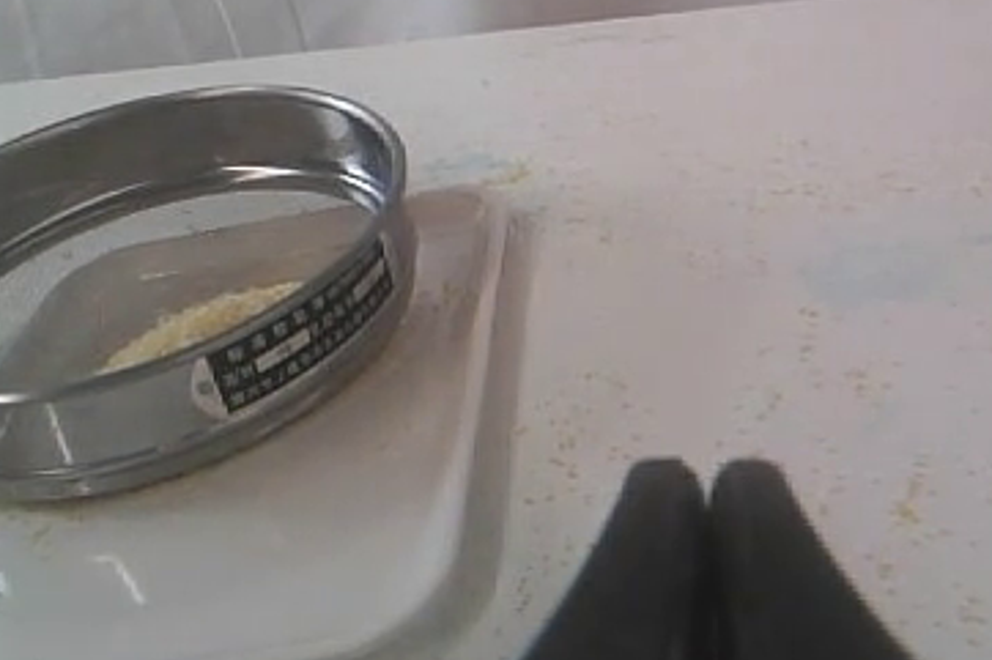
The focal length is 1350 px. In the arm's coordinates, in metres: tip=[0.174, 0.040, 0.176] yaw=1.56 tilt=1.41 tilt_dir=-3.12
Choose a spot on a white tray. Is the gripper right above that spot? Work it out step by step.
White tray: at (278, 562)
Where the gripper would land: below the image
Gap right in the image ≈ -0.150 m
Gap up in the image ≈ 0.215 m
Image right, in the arm's axes = (cos(yaw), sin(yaw)) = (cos(1.56), sin(1.56)) = (0.011, 1.000)
Image up, in the arm's axes = (-sin(yaw), cos(yaw)) = (-1.000, 0.011)
Move = gap right × image right + gap up × image up = -0.150 × (0.011, 1.000) + 0.215 × (-1.000, 0.011) = (-0.217, -0.148) m
New position = tip + move = (0.174, 0.040) + (-0.217, -0.148) = (-0.043, -0.108) m
Distance to move = √((-0.217)² + (-0.148)²) = 0.263 m
Lined up (within 0.02 m)? 0.263 ≥ 0.02, so no
